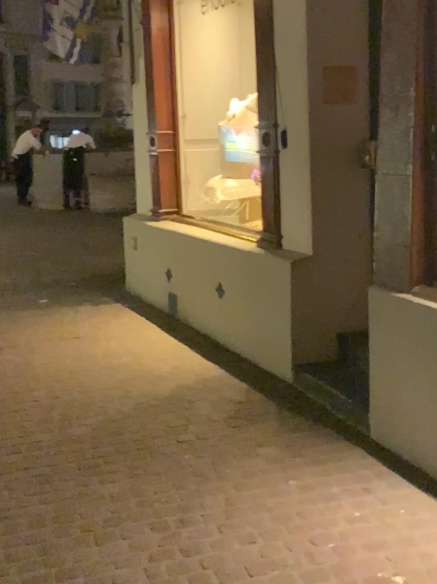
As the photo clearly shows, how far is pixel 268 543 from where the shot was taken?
129 inches

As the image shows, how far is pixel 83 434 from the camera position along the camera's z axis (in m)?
4.49

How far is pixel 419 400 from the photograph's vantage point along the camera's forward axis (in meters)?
3.85

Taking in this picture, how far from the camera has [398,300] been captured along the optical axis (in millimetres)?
3883

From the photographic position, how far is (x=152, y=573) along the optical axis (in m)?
3.11

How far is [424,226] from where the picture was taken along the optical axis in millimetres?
3921

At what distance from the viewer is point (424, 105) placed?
150 inches

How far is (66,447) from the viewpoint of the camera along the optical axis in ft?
14.2

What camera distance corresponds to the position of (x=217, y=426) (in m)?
4.53
